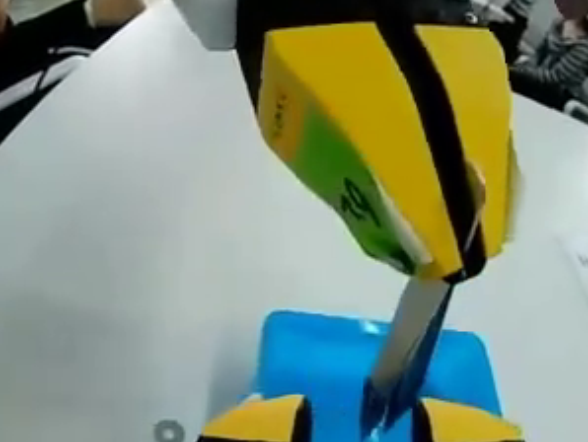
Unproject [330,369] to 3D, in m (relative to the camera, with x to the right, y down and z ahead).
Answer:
(0.019, 0.084, 0.224)

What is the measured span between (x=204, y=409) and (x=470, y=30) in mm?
209

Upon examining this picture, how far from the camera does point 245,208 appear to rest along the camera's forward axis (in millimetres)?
322

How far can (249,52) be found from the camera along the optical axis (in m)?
0.08

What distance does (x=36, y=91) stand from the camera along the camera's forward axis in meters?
0.61

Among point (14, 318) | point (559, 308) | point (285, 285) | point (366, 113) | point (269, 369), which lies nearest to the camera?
point (366, 113)

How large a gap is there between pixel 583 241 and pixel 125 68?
0.57 metres

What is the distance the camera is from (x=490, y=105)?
6.9 centimetres

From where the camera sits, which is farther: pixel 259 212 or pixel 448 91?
pixel 259 212

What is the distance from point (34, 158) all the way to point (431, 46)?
33.9 cm

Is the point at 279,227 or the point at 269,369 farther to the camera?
the point at 279,227

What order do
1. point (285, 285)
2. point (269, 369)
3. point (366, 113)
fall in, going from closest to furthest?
point (366, 113)
point (269, 369)
point (285, 285)

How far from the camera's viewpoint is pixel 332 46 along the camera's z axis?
0.214ft

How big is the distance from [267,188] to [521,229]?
10.45 inches

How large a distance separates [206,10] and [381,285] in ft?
0.82

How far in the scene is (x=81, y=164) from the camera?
1.020 feet

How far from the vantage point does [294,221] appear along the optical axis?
1.061ft

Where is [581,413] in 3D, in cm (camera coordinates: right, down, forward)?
(20.9, 15.0, 23.5)

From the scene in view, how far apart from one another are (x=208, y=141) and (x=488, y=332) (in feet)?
0.94

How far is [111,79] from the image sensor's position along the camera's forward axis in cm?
41.2

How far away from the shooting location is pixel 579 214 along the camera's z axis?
0.45 metres

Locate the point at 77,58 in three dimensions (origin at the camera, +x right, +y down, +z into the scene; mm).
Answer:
(-433, -306, 692)

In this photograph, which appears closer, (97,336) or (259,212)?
(97,336)
